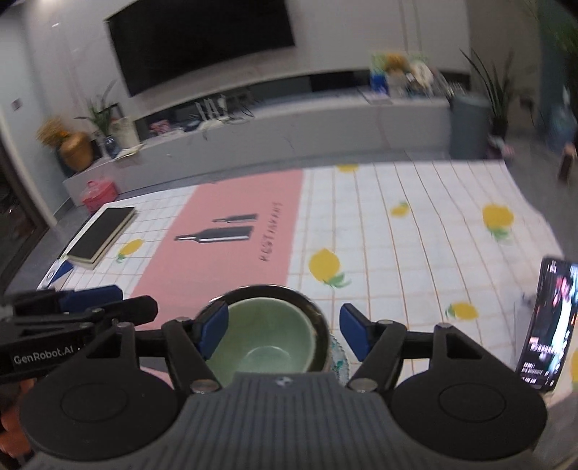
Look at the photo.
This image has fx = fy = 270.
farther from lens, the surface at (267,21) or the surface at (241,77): the surface at (241,77)
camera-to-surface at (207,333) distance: 10 cm
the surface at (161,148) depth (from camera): 160 cm
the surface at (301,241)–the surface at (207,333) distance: 35 cm
